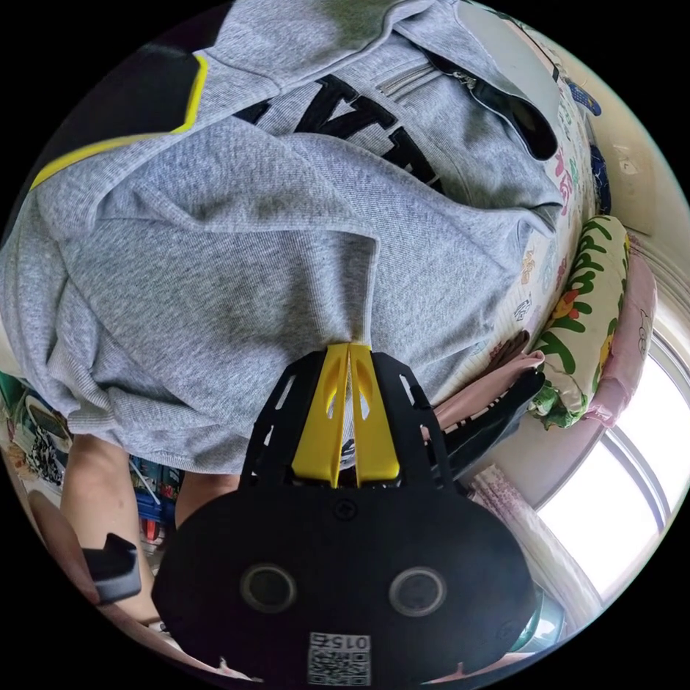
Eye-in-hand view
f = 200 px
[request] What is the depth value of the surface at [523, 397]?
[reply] about 12.4 in
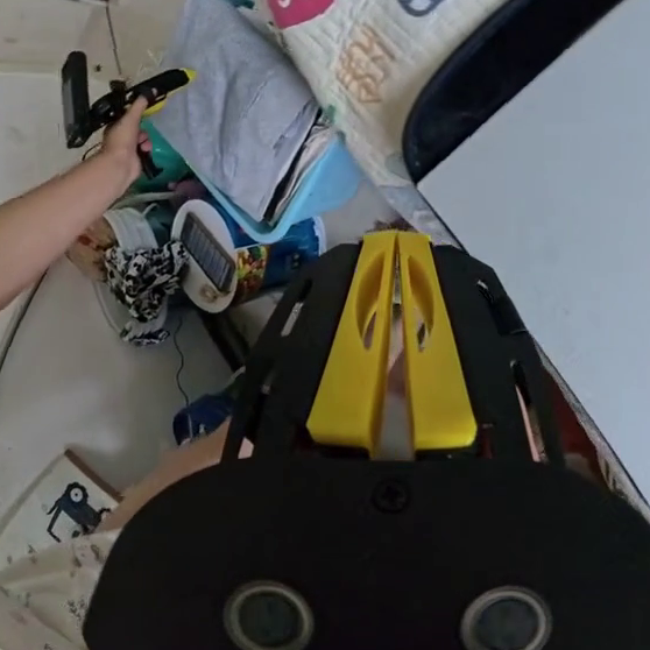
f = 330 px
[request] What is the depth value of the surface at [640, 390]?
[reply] about 6.2 in
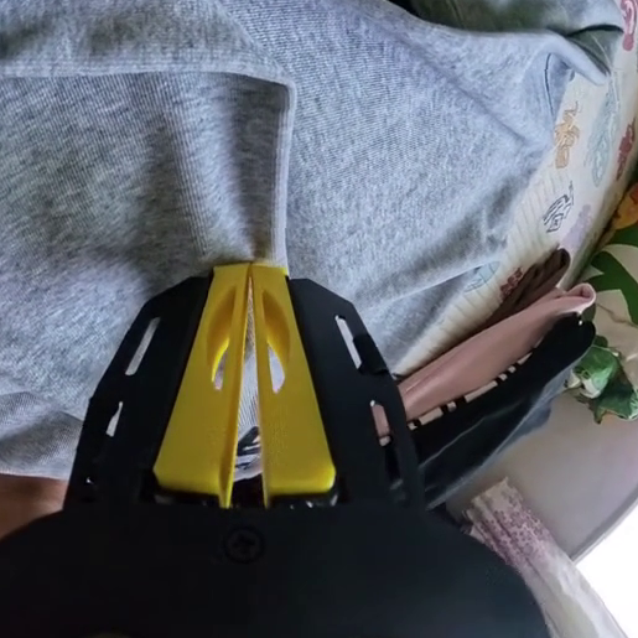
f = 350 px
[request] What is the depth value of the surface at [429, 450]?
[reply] about 15.0 in
